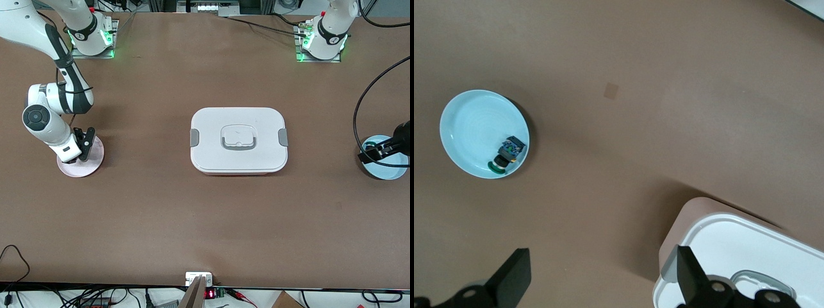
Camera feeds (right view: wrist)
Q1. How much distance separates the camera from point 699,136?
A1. 51.2 centimetres

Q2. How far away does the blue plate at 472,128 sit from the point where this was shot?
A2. 51.9 centimetres

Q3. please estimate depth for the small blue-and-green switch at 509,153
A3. 50.2 centimetres

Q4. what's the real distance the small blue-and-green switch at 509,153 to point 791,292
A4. 57.5 centimetres

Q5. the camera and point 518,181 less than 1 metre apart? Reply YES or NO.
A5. YES

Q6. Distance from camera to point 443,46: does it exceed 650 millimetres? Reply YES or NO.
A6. NO

